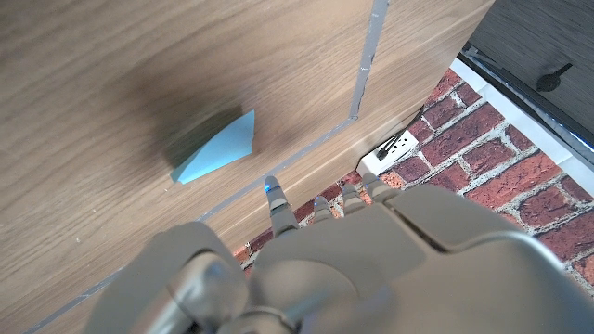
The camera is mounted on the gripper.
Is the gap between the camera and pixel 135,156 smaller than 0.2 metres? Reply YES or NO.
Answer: YES.
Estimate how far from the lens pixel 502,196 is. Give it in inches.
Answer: Approximately 20.3 inches.
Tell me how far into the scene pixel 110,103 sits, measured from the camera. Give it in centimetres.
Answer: Approximately 12.1 centimetres.
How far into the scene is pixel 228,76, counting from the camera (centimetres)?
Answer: Approximately 15.0 centimetres.
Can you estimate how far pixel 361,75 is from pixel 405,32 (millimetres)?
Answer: Approximately 59 millimetres.
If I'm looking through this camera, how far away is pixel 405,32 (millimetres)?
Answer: Approximately 228 millimetres.
